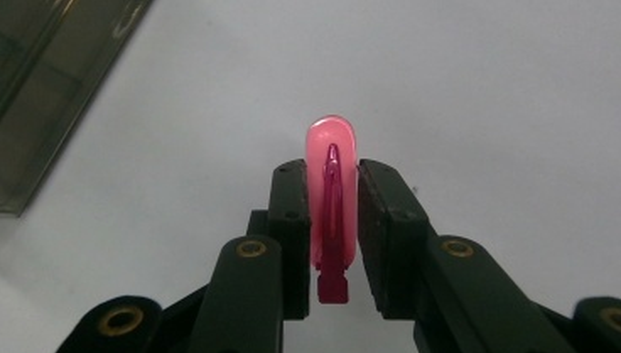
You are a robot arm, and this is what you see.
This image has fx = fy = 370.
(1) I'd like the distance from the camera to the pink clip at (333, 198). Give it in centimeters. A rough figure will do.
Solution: Around 9cm.
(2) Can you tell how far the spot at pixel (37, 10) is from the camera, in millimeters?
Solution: Estimated at 127mm.
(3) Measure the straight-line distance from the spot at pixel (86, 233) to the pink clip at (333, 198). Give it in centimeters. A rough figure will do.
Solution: Somewhere around 13cm.
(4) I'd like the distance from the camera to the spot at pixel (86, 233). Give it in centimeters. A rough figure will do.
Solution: The camera is 16cm from the spot at pixel (86, 233).
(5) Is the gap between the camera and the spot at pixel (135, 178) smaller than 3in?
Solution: No.
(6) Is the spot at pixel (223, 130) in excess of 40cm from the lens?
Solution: No.
